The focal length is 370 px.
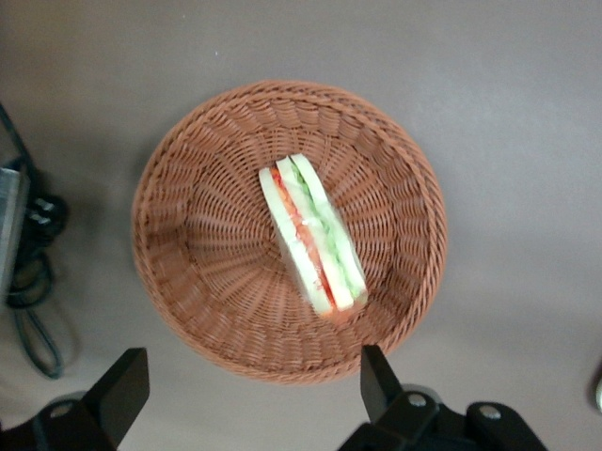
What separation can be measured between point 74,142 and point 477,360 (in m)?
0.501

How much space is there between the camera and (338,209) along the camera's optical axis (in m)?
0.361

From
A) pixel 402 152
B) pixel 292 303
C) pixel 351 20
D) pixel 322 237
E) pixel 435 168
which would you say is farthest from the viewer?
pixel 292 303

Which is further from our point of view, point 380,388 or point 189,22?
point 189,22

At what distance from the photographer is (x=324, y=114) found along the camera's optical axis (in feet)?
1.048

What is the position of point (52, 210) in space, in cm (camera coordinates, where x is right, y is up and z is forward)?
(-26.1, 2.0, 37.7)

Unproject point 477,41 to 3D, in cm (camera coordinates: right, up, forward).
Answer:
(16.0, 17.4, 33.4)

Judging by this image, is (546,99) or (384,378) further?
(546,99)

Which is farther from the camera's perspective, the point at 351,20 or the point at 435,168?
the point at 435,168

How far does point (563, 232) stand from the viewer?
0.374 m

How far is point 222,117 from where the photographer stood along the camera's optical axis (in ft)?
1.056

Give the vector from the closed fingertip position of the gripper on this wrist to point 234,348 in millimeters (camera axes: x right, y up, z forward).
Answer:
(-61, -72, 221)

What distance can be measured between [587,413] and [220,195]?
488 millimetres

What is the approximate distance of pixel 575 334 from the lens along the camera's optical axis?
40.2 centimetres

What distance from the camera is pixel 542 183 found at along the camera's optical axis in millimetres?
363

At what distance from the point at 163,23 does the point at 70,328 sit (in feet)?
1.172

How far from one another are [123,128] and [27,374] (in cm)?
33.7

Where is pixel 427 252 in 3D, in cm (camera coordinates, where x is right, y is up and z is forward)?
(11.4, -2.0, 33.5)

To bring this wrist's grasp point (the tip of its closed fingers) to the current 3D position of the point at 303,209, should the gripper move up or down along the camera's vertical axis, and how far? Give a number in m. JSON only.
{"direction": "up", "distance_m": 0.069}

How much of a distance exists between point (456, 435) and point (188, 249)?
0.337 m

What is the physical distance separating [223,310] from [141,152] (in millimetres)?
188

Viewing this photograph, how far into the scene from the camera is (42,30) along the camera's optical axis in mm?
351

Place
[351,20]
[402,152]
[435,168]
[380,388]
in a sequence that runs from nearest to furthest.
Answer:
[380,388]
[402,152]
[351,20]
[435,168]

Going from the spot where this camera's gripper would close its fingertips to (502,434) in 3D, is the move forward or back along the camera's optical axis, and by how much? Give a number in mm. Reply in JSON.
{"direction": "back", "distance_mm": 74}

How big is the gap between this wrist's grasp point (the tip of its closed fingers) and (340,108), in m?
0.212

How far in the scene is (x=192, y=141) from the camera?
0.329m

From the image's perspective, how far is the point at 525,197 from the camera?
36.7 centimetres
